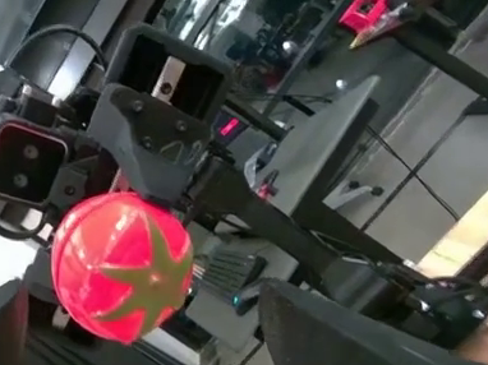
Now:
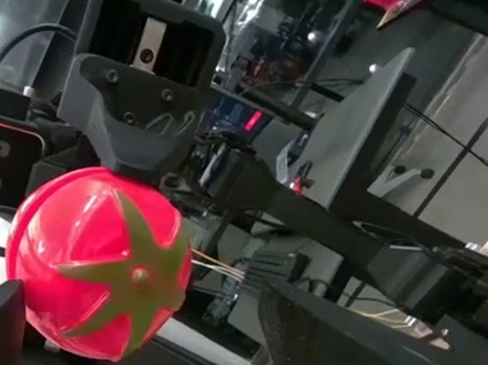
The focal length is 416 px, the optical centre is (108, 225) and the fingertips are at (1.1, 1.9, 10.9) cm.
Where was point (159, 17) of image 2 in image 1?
[179, 57]
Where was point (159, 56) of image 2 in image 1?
[176, 90]
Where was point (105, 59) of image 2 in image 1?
[133, 91]
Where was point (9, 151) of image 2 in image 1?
[37, 154]
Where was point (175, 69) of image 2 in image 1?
[187, 100]
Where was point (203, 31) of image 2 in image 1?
[216, 74]
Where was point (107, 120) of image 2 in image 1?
[135, 148]
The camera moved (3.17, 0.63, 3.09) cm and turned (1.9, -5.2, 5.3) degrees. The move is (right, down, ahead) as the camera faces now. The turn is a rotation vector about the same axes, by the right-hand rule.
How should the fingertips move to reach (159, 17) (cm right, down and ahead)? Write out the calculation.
Same point in image 1: (179, 57)
Lens distortion: small
Corrected for the turn = (179, 57) rotated by (-1.9, 5.2, -5.3) degrees = (202, 62)
Parallax in y = 62 - 17 = 45 px
Pixels from centre = 62 - 225 = -163 px
Depth = (focal length × move down - pixels from centre × move ahead) / parallax = (416 × 0.63 - (-163) × 3.09) / 45 = (262.08 - (-503.67)) / 45 = 765.75 / 45 = 17.0 cm
Right of the camera = (x - centre x) × depth / focal length = (159 - 108) × 17.0 / 416 = 2.1 cm
Down from the camera = (y - centre y) × depth / focal length = (17 - 225) × 17.0 / 416 = -8.5 cm
Offset = (right, down, depth) - fingertips = (2.1, -8.5, 17.0) - (1.1, 1.9, 10.9) = (1.0, -10.4, 6.1) cm
Between the fingers? no
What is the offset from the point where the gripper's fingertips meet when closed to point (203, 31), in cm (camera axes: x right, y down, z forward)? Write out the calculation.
Same point in image 1: (216, 74)
Lens distortion: small
Corrected for the turn = (216, 74) rotated by (-1.9, 5.2, -5.3) degrees = (242, 74)
Parallax in y = 74 - 31 = 43 px
Pixels from centre = 74 - 225 = -151 px
Depth = (focal length × move down - pixels from centre × move ahead) / parallax = (416 × 0.63 - (-151) × 3.09) / 43 = (262.08 - (-466.59)) / 43 = 728.67 / 43 = 16.9 cm
Right of the camera = (x - centre x) × depth / focal length = (203 - 108) × 16.9 / 416 = 3.9 cm
Down from the camera = (y - centre y) × depth / focal length = (31 - 225) × 16.9 / 416 = -7.9 cm
Offset = (right, down, depth) - fingertips = (3.9, -7.9, 16.9) - (1.1, 1.9, 10.9) = (2.8, -9.8, 6.0) cm
Between the fingers? no
